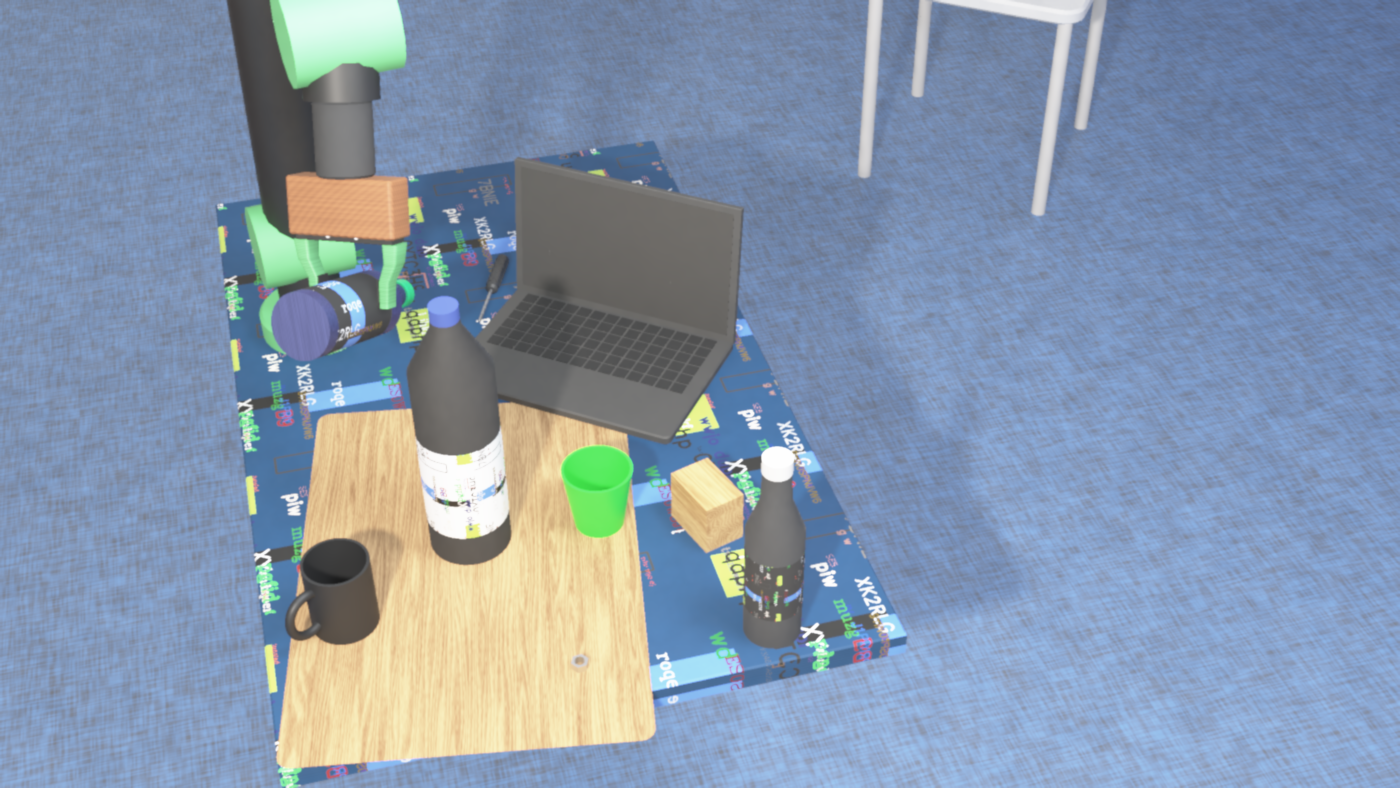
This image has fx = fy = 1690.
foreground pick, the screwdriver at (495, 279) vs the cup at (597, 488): cup
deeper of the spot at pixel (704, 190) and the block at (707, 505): spot at pixel (704, 190)
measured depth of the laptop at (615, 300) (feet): 7.0
